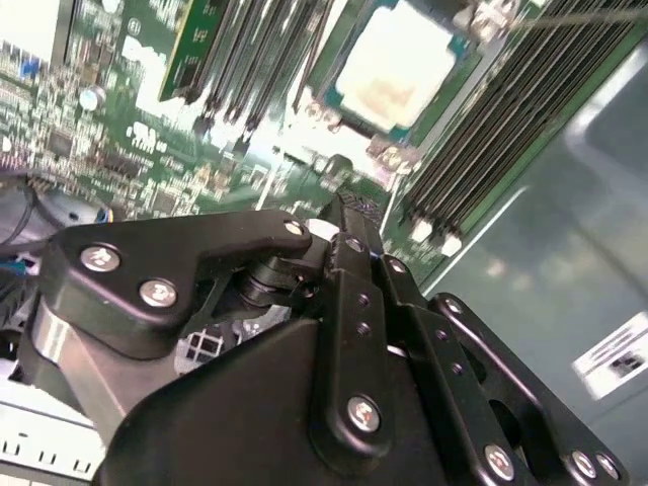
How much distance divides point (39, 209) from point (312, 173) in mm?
156

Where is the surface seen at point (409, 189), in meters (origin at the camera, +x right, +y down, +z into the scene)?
(0.048, -0.028, 0.222)

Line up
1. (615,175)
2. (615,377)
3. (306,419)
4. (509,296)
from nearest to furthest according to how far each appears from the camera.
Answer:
(306,419) < (615,377) < (615,175) < (509,296)

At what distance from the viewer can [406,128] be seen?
19.5cm

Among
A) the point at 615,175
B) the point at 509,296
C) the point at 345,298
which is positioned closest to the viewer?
the point at 345,298

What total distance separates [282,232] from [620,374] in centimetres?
12.3

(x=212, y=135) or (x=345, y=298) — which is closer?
(x=345, y=298)

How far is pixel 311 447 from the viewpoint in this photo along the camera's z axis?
61mm

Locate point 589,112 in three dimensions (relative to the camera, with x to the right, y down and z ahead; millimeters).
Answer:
(131, -63, 194)

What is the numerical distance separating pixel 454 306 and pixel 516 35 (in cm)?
13.5

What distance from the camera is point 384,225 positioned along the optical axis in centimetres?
23.4

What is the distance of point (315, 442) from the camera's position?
61 millimetres

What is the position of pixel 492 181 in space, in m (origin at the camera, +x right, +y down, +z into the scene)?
(0.092, -0.032, 0.216)

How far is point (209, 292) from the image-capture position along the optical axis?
0.317ft

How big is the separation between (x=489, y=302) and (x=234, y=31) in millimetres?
176

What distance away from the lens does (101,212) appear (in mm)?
215

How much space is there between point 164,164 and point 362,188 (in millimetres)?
108

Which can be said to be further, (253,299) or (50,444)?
(50,444)

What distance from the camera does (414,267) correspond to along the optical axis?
0.253 m

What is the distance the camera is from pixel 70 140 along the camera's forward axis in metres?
0.206

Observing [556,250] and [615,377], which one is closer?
[615,377]

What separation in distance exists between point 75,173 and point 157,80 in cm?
7.4

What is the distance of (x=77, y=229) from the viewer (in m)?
0.071
